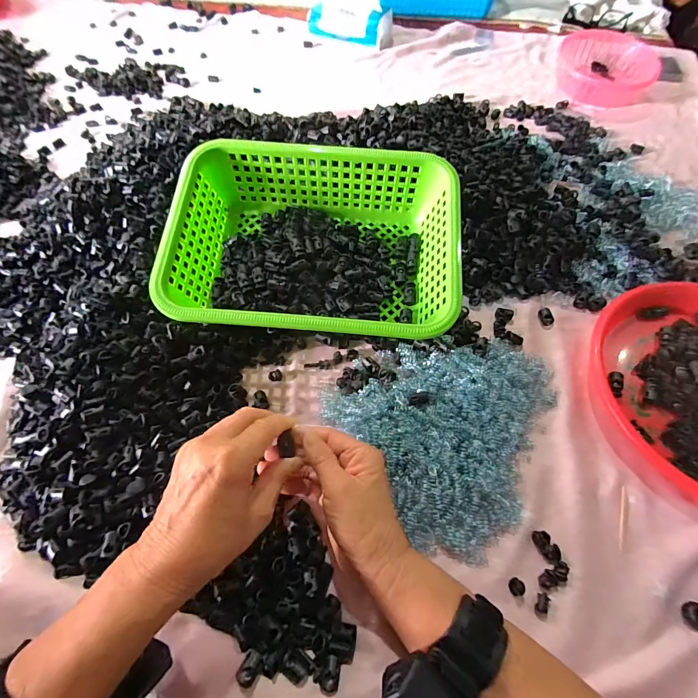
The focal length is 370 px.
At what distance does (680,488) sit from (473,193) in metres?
0.376

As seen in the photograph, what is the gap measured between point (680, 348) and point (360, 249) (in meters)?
0.371

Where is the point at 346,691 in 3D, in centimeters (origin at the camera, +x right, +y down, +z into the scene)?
(-0.2, 25.3, 27.1)

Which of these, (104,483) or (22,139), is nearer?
(104,483)

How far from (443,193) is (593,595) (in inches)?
15.91

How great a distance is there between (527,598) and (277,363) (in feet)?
1.053

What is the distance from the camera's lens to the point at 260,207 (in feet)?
1.566

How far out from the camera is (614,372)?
398mm

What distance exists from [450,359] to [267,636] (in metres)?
0.291

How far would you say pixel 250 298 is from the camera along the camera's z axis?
41.3 centimetres

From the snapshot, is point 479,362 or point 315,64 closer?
point 479,362

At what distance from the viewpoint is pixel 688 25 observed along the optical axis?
3.143 feet

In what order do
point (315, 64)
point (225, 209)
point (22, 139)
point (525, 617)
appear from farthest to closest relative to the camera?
point (315, 64), point (22, 139), point (225, 209), point (525, 617)

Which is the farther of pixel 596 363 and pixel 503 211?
pixel 503 211

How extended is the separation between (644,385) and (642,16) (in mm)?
935

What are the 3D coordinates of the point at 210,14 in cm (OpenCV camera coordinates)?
(-32.0, -77.2, 84.5)

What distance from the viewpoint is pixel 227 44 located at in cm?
78.7

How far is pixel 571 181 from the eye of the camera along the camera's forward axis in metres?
0.555

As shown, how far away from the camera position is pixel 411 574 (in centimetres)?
26.3

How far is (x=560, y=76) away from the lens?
685mm

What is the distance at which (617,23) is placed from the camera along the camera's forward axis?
808 millimetres

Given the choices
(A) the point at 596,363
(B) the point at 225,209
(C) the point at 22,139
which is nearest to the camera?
(A) the point at 596,363

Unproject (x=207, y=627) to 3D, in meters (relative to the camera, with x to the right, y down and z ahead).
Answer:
(-0.114, 0.224, 0.295)
